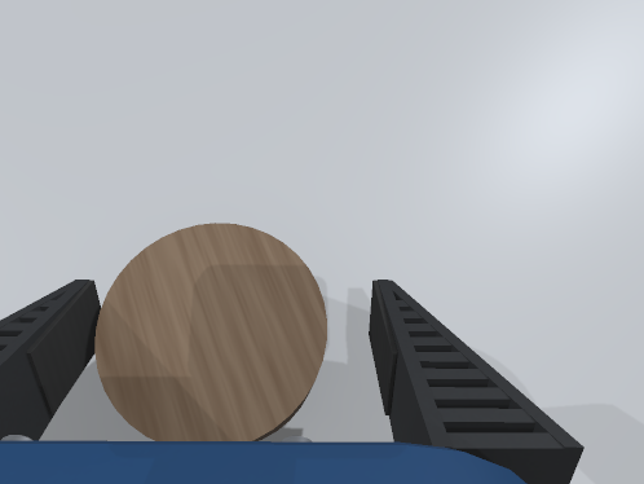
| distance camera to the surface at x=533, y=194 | 6.5in |
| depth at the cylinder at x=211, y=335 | 4.0in |
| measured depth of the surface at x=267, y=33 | 7.5in |
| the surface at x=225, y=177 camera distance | 6.3in |
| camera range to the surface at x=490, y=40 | 7.8in |
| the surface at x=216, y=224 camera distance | 4.5in |
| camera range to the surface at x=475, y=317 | 5.7in |
